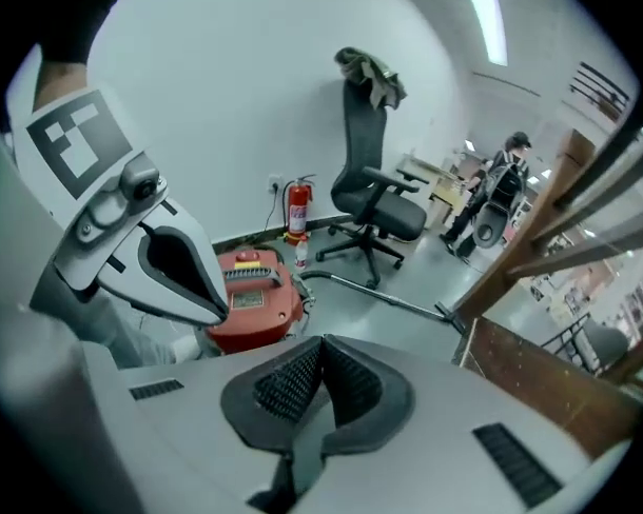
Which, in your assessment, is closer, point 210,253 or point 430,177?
point 210,253

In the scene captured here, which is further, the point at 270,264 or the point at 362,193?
the point at 362,193

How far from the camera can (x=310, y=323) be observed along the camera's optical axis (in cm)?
74.8

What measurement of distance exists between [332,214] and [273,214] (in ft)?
1.821

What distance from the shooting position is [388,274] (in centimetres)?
113.3

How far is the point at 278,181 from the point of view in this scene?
93.4 centimetres

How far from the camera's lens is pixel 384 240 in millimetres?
1500

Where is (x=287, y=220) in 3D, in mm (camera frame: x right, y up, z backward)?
(-251, 266, -1137)

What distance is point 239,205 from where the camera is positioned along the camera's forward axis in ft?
2.914

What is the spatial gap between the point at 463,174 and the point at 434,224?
1.598 metres

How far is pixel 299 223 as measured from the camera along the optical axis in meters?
1.078

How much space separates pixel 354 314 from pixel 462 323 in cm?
77.7

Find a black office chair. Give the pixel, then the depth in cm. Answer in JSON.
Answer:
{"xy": [372, 196], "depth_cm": 67.2}

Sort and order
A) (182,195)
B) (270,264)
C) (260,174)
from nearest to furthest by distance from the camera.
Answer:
(270,264)
(182,195)
(260,174)

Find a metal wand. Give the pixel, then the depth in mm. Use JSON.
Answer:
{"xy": [377, 294], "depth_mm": 931}

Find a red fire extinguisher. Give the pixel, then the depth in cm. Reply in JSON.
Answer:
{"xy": [296, 213], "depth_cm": 102.6}

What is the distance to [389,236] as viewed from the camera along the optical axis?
4.931ft

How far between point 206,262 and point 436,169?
151.4cm

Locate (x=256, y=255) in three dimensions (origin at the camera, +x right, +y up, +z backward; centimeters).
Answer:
(-17.3, 0.4, -40.8)

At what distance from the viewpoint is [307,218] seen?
126.4cm
